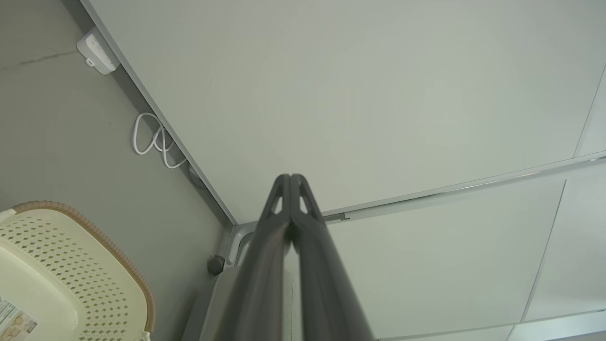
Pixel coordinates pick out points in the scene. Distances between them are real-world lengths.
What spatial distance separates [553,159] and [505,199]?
0.612ft

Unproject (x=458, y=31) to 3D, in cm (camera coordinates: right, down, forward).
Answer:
(36.8, -32.8, 56.0)

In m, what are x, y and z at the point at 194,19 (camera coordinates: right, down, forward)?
(-0.250, -0.349, 0.540)

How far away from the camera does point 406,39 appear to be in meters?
0.57

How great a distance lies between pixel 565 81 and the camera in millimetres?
623

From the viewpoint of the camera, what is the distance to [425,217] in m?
0.91

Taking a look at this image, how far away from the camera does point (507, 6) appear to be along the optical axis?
528 millimetres

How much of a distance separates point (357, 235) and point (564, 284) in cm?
108.6

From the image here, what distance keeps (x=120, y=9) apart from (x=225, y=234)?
772mm

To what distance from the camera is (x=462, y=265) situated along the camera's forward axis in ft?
3.49

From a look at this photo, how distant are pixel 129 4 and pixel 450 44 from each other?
0.76m

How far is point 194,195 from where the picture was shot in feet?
2.79

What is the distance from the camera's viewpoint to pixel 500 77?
62.1cm

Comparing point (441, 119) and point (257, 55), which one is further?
point (441, 119)

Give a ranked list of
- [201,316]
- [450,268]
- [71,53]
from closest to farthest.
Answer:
1. [71,53]
2. [201,316]
3. [450,268]

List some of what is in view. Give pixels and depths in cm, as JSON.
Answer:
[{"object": "basket", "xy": [52, 271], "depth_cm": 37.9}]

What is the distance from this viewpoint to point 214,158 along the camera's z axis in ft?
2.50

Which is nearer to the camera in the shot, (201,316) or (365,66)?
(365,66)
